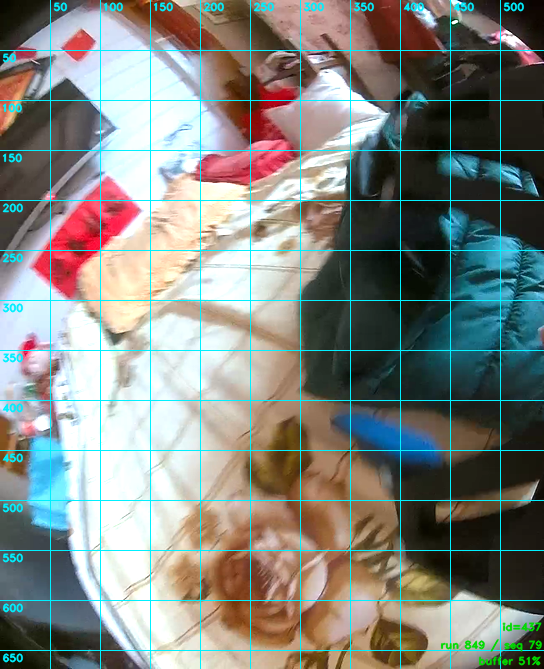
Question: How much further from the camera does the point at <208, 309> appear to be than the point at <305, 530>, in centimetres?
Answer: 22.9

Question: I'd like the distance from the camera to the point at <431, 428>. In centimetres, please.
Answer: 15.9

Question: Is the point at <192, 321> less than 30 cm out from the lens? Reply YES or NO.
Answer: NO

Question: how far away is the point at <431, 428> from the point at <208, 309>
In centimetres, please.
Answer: 34.1

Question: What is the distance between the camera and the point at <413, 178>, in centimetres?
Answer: 6.0

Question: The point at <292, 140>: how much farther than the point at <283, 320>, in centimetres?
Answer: 54.6

